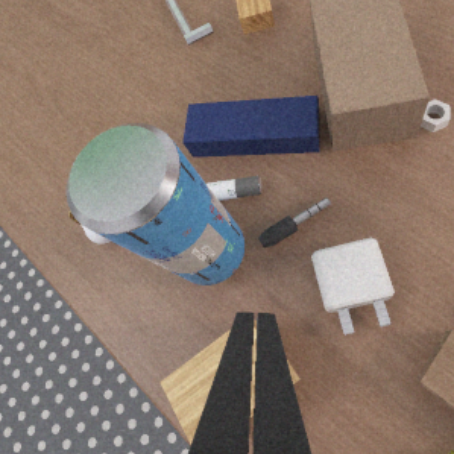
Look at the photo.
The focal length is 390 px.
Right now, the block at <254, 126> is 176 mm from the gripper tips.
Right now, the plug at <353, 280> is 111 mm from the gripper tips.
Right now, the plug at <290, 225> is 131 mm from the gripper tips.
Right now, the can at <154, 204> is 61 mm from the gripper tips.
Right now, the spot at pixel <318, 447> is 135 mm from the gripper tips.
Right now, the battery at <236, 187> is 153 mm from the gripper tips.
